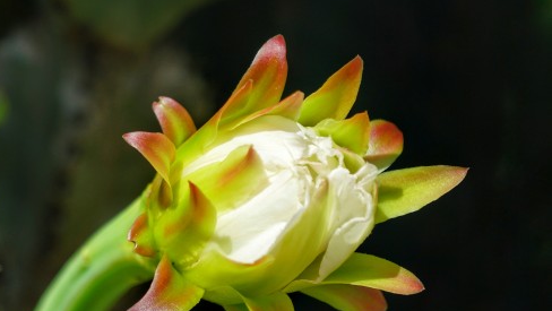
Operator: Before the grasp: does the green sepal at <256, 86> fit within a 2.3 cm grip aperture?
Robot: yes
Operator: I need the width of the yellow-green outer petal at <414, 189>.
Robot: 1.1 cm
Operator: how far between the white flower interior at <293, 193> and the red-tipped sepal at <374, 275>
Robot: 4.2 cm
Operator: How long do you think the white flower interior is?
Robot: 4.9 cm
